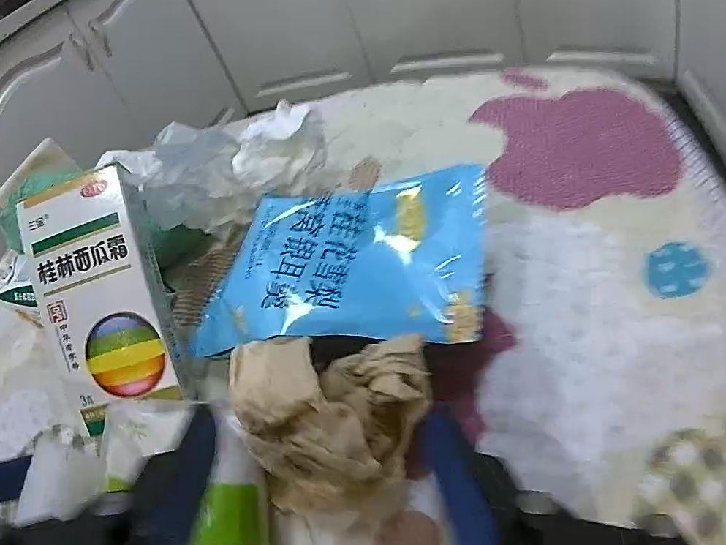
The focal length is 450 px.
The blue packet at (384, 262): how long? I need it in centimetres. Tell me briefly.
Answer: 9.3 centimeters.
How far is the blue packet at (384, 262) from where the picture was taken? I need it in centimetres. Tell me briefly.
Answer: Estimated at 15.9 centimeters.
